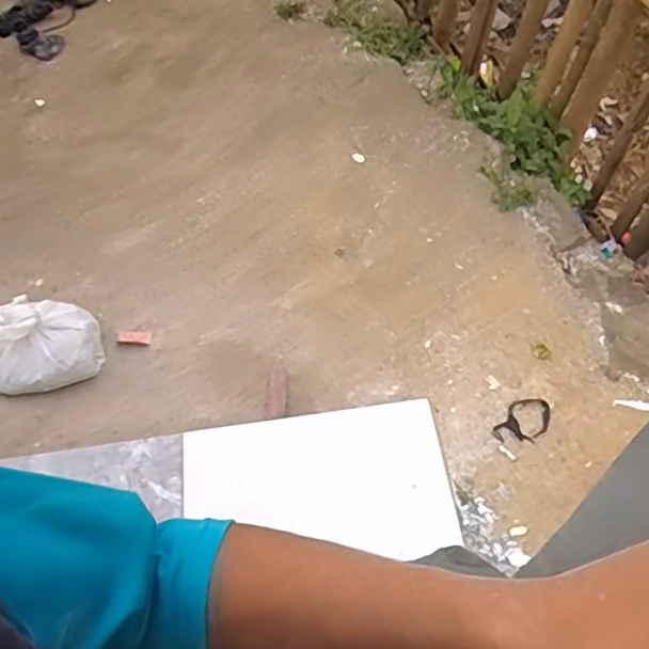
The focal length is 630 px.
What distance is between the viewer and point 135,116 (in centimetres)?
167.5

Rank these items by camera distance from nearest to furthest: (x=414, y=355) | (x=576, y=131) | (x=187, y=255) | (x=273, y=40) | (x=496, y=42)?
(x=414, y=355) < (x=187, y=255) < (x=576, y=131) < (x=273, y=40) < (x=496, y=42)

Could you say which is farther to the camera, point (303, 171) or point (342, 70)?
point (342, 70)

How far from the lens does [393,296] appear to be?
1216mm

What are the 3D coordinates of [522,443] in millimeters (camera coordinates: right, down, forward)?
(327, 196, 1043)

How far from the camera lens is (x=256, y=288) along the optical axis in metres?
1.271

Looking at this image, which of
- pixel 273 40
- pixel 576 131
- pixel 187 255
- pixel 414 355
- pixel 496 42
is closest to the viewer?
pixel 414 355

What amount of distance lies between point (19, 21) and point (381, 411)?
1.799 metres

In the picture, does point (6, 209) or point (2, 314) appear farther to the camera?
point (6, 209)

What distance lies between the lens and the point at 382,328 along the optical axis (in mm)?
1172

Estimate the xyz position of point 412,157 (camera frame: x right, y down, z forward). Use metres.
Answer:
(0.198, -0.376, 1.425)

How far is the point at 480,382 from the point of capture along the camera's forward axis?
1.107m

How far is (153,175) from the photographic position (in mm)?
1486

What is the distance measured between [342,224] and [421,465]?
578 mm

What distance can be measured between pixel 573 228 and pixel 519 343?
0.302 meters

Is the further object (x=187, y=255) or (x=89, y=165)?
(x=89, y=165)

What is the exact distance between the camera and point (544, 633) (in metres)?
0.241

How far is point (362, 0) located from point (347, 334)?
3.660 ft

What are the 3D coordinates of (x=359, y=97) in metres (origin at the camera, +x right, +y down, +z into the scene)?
(0.085, -0.558, 1.557)

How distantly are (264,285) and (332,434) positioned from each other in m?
0.387

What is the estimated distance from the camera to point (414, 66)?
5.401 feet

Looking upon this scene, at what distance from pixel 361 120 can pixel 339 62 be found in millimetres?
234

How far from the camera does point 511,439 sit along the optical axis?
104.7 centimetres
